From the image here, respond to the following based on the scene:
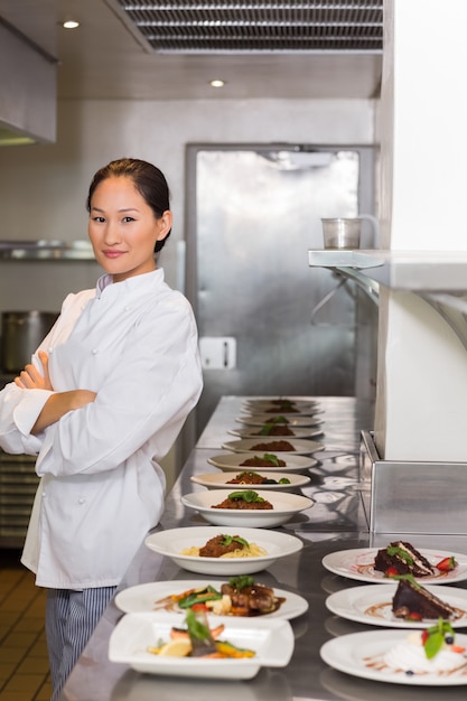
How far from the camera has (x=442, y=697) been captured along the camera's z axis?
1.50 m

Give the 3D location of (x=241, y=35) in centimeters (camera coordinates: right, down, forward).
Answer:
(3, -139, 457)

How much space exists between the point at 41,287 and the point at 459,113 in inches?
175

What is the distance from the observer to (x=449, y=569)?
2035 mm

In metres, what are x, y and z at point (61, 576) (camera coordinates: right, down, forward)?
(-0.40, 0.53, 2.42)

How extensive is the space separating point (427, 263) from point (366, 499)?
1222 millimetres

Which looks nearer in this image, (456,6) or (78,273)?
(456,6)

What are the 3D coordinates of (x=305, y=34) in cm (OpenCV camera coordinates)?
(32, -140, 456)

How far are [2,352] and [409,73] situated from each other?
419 centimetres

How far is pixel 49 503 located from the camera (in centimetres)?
244

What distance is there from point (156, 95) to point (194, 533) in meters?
4.43

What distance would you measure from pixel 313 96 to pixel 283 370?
1685mm

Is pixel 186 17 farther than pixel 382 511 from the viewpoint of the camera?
Yes

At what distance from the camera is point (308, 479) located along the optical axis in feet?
9.37

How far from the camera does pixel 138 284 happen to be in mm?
2488

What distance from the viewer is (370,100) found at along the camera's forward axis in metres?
6.29

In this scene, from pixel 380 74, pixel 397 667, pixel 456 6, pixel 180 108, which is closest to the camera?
pixel 397 667

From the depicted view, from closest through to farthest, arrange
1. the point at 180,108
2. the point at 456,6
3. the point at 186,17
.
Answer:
the point at 456,6
the point at 186,17
the point at 180,108

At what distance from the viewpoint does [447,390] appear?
8.11 feet

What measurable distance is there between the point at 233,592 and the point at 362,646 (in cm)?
26

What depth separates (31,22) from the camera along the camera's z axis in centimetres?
428

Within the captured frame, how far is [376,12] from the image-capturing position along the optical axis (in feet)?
13.6

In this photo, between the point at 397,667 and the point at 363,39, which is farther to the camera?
the point at 363,39
